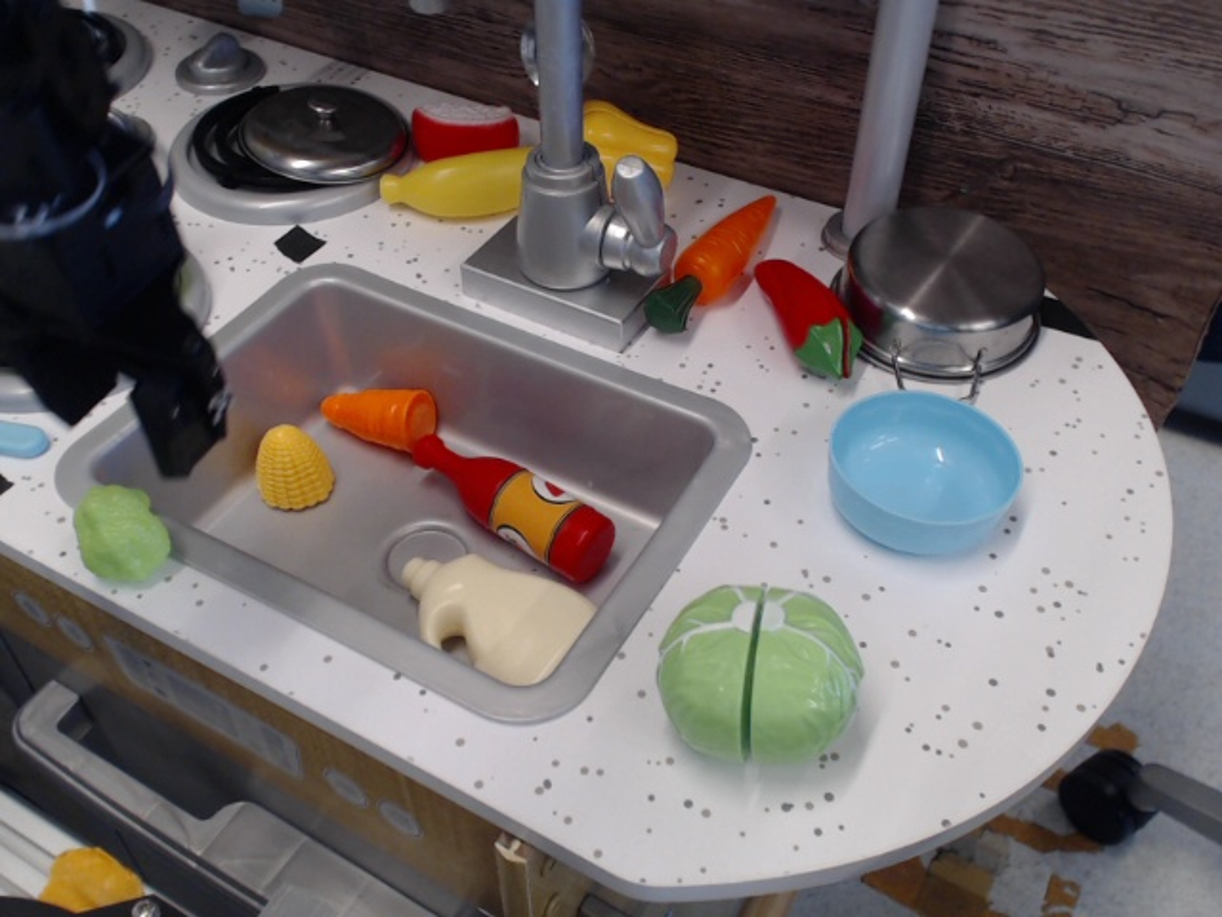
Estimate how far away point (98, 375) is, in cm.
43.0
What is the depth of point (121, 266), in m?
0.360
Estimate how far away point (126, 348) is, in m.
0.358
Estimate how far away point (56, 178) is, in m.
0.320
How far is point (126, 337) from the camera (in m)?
0.360
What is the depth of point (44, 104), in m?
0.309
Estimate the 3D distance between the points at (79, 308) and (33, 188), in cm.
4.3
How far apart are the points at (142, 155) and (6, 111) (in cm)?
4.9
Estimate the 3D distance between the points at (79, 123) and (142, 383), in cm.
8.9
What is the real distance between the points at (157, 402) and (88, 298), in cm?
3.7
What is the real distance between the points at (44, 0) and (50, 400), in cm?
16.4
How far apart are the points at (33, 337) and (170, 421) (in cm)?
6.5
